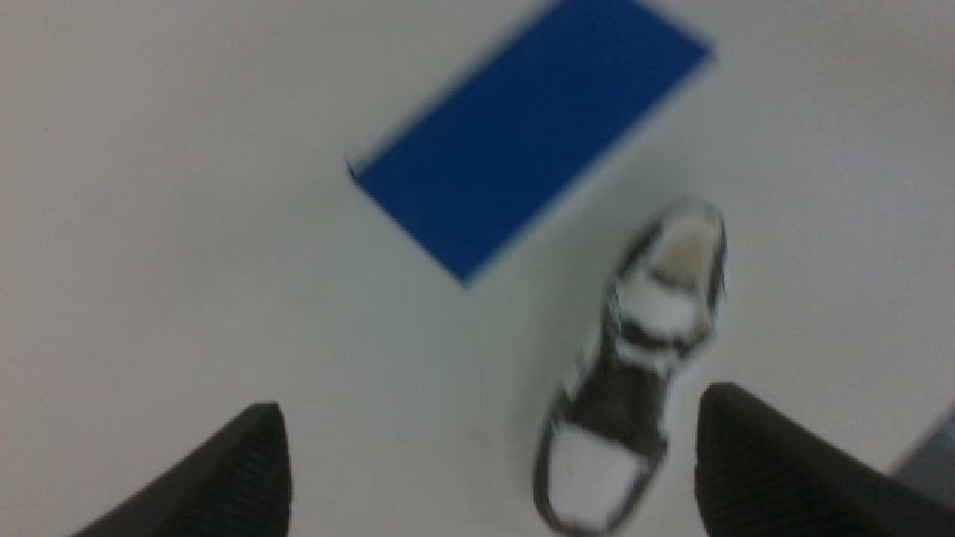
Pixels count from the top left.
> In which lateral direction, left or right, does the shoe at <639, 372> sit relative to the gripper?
right
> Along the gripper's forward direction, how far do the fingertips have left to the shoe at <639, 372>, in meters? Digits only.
0.147
